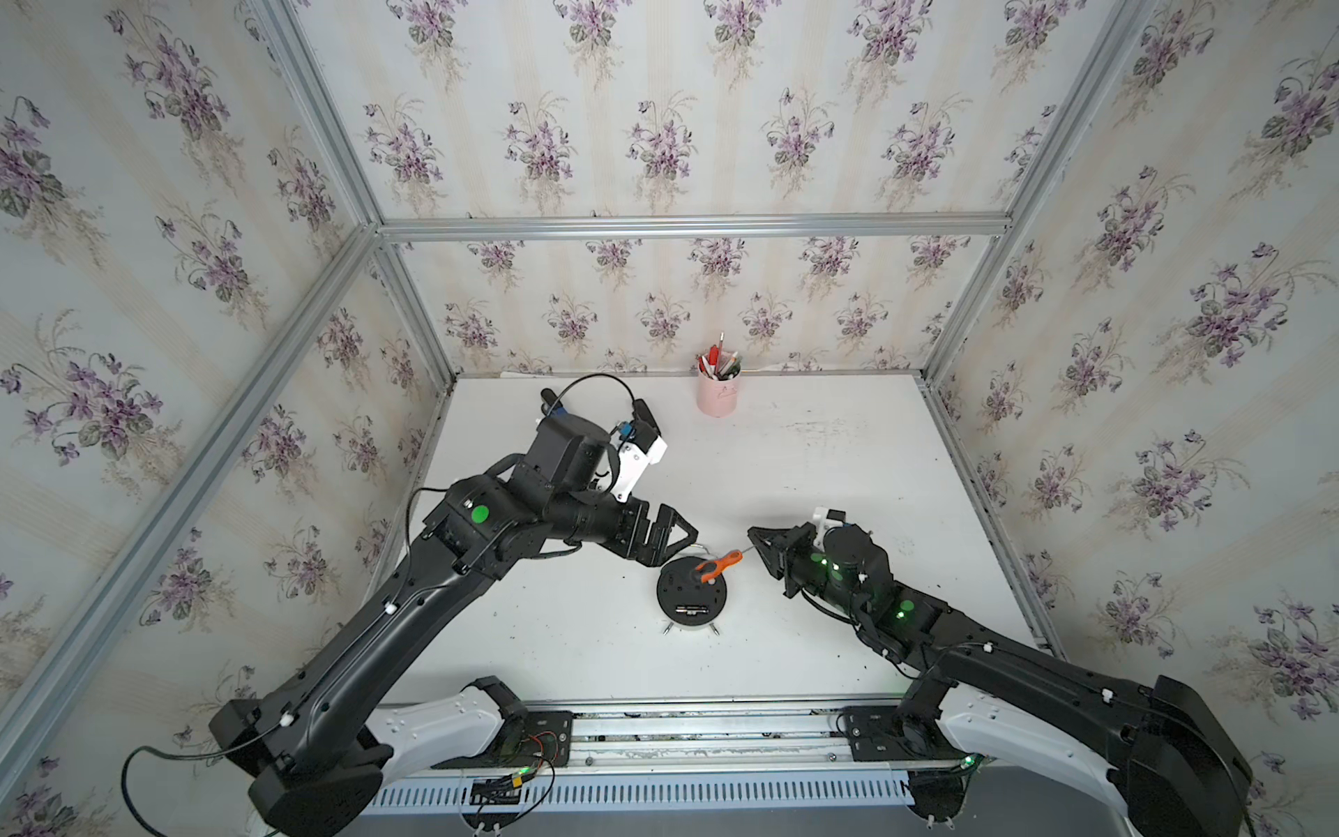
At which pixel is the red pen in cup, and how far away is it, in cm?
(714, 351), 109.6 cm
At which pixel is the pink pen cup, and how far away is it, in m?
(717, 388), 1.085 m
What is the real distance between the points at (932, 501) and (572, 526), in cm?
80.5
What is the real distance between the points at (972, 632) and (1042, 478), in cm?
53.9
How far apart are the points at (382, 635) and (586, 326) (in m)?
0.865
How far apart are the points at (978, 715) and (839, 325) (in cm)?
81.9
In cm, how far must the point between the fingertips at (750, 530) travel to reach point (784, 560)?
10.2
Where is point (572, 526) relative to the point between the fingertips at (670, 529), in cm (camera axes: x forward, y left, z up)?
-12.4, 9.8, 2.9
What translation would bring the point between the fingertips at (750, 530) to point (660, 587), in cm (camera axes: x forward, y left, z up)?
5.5, 14.1, -10.7
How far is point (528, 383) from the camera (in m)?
1.248
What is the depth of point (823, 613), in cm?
65.8
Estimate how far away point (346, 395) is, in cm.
90.9
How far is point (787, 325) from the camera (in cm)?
118.0
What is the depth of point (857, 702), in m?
0.802
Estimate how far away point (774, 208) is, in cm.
97.4
